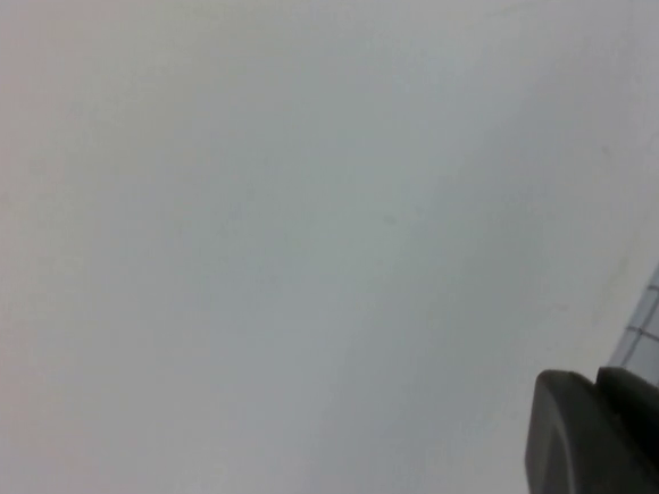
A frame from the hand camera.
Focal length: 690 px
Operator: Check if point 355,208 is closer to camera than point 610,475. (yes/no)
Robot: No.
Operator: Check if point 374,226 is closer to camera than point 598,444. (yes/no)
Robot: No.
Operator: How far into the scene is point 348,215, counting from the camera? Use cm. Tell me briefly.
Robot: The estimated depth of point 348,215 from the camera is 54.1cm.
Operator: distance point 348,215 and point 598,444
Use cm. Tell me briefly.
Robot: Taking depth into account, point 348,215 and point 598,444 are 45.7cm apart.
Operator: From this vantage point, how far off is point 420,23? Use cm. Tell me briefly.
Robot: Along the camera's viewing axis, point 420,23 is 52.9cm out.
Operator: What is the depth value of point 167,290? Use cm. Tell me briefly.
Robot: The depth of point 167,290 is 47.7cm.
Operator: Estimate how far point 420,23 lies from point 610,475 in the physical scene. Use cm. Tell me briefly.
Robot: The distance from point 610,475 to point 420,23 is 49.1cm.
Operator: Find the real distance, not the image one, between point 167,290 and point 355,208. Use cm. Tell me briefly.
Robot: The distance of point 167,290 from point 355,208 is about 15.9cm.
